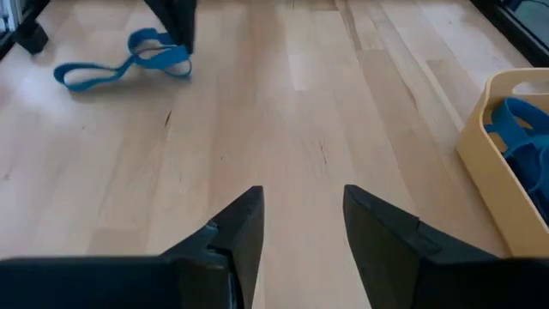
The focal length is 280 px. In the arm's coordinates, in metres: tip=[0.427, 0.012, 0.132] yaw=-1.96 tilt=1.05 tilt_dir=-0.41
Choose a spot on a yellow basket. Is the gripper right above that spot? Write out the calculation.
Yellow basket: pixel (519, 221)
Where the gripper would land: (282, 286)
Error right in the picture ≈ 0.181 m
Error up in the picture ≈ 0.039 m
Picture right, in the arm's axes = (cos(yaw), sin(yaw)) = (cos(-1.96), sin(-1.96)) = (-0.379, -0.925)
Picture up, in the arm's axes = (-sin(yaw), cos(yaw)) = (0.925, -0.379)
Move = error right × picture right + error up × picture up = 0.181 × (-0.379, -0.925) + 0.039 × (0.925, -0.379) = (-0.033, -0.182) m
Target = tip + move = (0.427, 0.012) + (-0.033, -0.182) = (0.394, -0.170) m
Length of the move = √((-0.033)² + (-0.182)²) = 0.185 m
Lined up (within 0.02 m)? 0.185 ≥ 0.02, so no
